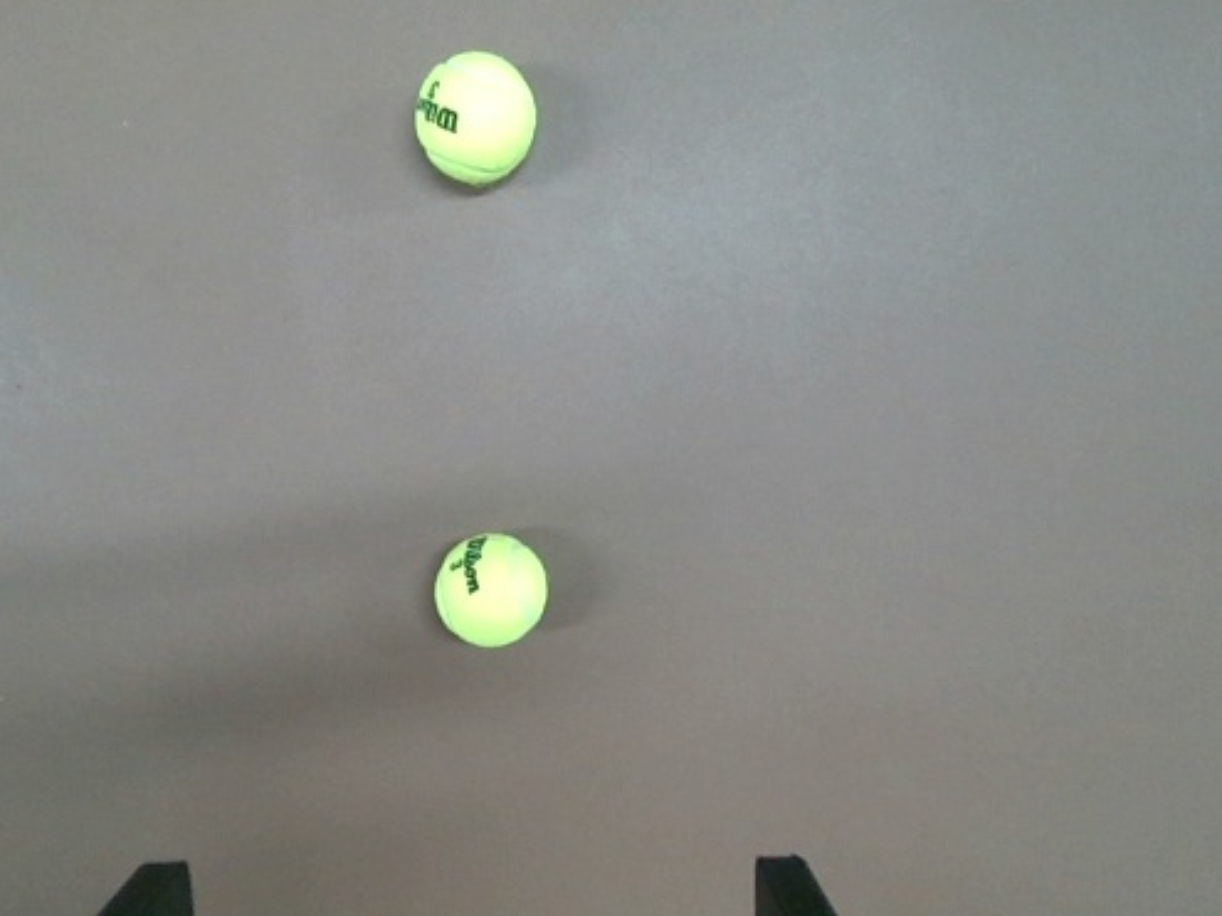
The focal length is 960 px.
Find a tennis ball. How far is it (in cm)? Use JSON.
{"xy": [475, 117], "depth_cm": 51.5}
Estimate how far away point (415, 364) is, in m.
0.599
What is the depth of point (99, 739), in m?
0.646
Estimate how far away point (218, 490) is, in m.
0.614
